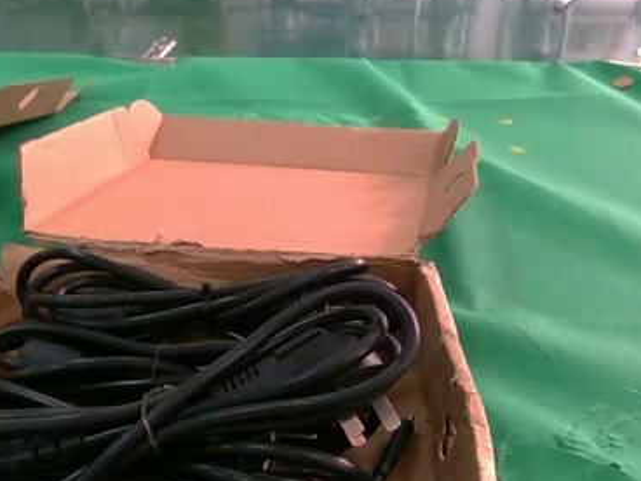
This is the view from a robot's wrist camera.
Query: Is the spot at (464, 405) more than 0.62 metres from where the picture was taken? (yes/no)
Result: no
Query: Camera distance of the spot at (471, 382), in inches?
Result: about 10.2 inches
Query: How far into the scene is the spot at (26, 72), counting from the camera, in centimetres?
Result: about 72.3 centimetres
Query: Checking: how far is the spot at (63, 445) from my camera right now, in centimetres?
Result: about 25.5 centimetres
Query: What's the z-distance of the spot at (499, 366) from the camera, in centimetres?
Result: about 33.6 centimetres
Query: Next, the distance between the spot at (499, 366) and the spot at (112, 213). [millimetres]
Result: about 250 millimetres
